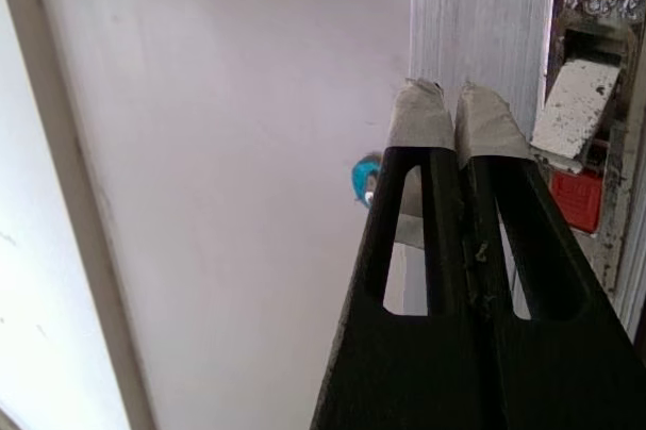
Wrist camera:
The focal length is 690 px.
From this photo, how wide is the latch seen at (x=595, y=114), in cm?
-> 1.4 cm
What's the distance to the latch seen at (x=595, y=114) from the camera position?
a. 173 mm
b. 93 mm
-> a.
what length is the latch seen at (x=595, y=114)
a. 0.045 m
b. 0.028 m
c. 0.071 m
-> b.
